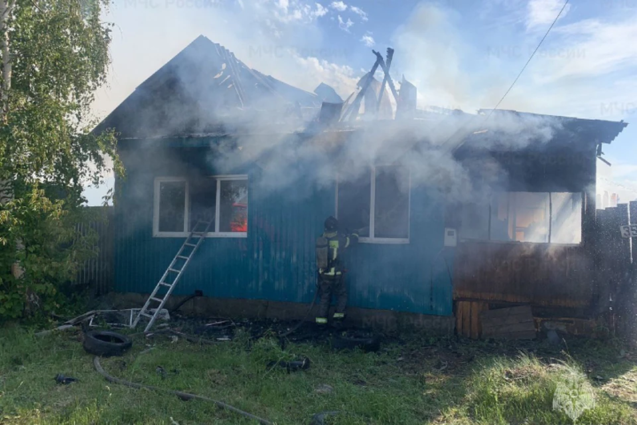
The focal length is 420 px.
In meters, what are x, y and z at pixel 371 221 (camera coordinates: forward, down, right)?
(7.39, 0.16, 0.92)

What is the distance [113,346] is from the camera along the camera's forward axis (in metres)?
5.58

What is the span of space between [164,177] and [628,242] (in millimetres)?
8397

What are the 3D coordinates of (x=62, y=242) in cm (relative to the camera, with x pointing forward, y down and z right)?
(666, 47, -404)

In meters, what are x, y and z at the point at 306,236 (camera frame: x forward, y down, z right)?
(7.75, 0.43, -0.23)

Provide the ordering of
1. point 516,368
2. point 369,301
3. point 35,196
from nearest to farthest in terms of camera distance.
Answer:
1. point 516,368
2. point 35,196
3. point 369,301

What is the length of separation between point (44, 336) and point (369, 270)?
5.11m

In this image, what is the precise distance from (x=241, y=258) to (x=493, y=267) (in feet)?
14.8

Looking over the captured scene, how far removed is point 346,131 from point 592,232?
4074 millimetres

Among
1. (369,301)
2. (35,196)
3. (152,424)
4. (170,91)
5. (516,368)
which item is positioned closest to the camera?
(152,424)

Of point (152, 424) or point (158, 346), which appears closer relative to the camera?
point (152, 424)

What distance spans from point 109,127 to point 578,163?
8.99m

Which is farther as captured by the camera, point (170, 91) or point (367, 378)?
point (170, 91)

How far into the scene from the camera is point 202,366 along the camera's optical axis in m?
5.24

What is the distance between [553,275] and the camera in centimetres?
650

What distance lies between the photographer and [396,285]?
714 centimetres

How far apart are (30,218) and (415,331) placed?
6252mm

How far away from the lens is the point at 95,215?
23.3ft

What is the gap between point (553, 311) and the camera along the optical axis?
657 centimetres

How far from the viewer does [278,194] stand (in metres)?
8.03

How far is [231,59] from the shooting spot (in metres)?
10.3

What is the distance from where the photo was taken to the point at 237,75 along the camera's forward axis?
10164 millimetres

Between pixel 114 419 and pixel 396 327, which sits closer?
pixel 114 419
